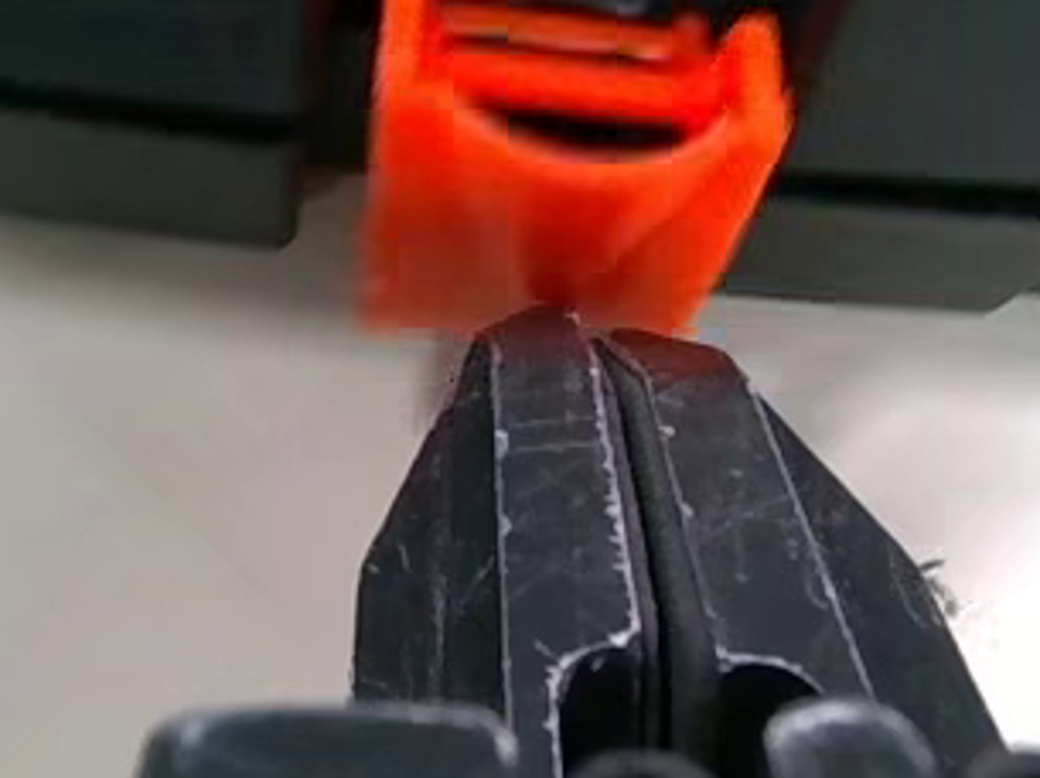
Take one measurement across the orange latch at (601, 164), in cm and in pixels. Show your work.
Real size ~ 2.5 cm
Opposite edges: (373, 144), (767, 180)
Apparent size = sqrt((767 - 373)**2 + (180 - 144)**2) = 396 px
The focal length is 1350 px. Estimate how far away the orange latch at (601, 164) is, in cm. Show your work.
Depth = focal length * real size / apparent size = 1350 * 2.5 / 396 = 8.5 cm
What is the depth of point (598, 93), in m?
0.086
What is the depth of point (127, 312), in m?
0.117
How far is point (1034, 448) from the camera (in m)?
0.126
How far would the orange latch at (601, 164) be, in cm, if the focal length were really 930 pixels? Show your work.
Depth = focal length * real size / apparent size = 930 * 2.5 / 396 = 5.9 cm
